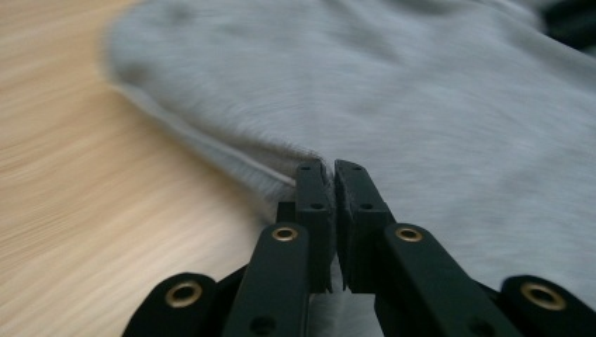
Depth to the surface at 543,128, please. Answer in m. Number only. 0.189
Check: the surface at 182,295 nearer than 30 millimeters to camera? Nope.
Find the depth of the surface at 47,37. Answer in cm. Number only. 23.9
